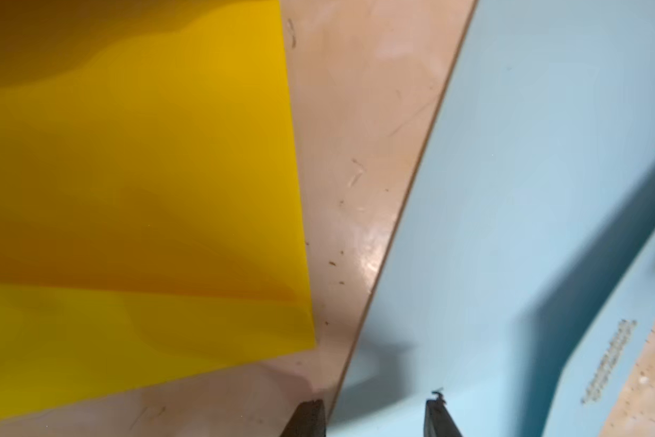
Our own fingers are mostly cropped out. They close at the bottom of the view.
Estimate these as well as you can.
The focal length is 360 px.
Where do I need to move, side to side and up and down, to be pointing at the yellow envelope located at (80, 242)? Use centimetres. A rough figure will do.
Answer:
Left 6cm, up 5cm
